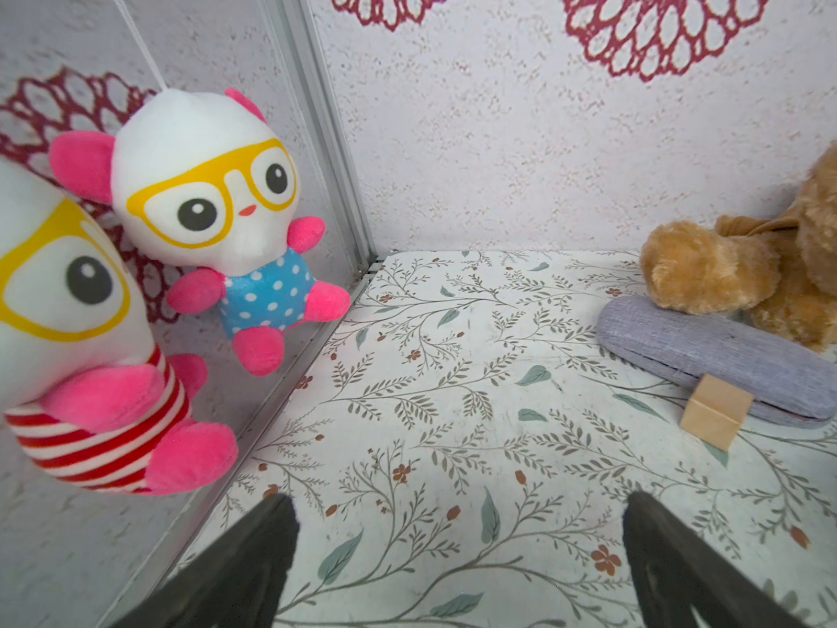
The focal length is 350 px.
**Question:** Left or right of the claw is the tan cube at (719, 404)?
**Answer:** Right.

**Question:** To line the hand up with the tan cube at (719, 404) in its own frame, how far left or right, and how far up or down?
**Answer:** 0.157 metres to the right / 0.059 metres down.

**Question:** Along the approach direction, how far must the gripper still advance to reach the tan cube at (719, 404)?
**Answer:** 0.108 metres.

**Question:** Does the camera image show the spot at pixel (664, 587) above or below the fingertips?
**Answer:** Below.

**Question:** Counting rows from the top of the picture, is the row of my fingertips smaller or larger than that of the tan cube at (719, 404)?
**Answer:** Larger.

